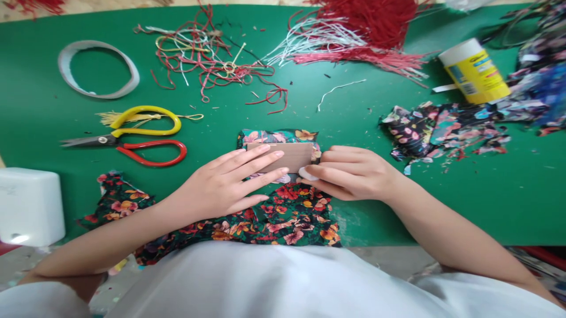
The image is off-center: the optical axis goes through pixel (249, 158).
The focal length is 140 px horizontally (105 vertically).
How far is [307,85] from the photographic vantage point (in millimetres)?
172

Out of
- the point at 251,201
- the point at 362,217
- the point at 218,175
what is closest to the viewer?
the point at 218,175

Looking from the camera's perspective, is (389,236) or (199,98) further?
(389,236)

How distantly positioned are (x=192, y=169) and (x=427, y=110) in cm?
32.5

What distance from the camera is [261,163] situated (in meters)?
0.170

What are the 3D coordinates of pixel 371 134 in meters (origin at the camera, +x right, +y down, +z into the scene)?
(0.163, -0.043, 0.188)

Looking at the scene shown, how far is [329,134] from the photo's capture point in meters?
0.188

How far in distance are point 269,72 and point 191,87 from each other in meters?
0.098

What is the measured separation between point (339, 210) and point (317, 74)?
25.1 cm

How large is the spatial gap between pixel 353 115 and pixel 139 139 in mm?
284

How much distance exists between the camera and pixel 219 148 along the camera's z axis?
194 millimetres

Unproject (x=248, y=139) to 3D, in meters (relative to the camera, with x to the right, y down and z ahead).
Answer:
(0.000, -0.035, 0.188)

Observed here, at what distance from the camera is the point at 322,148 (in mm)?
192

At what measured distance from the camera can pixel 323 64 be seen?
0.549 ft

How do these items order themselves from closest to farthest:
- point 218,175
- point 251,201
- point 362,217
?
point 218,175 < point 251,201 < point 362,217

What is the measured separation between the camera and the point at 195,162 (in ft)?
0.656

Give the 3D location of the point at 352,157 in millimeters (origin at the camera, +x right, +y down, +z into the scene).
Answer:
(114, -2, 155)

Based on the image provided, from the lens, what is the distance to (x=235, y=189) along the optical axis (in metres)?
0.165

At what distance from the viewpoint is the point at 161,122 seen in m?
0.186

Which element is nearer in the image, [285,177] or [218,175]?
[218,175]

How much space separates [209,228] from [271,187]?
0.130m
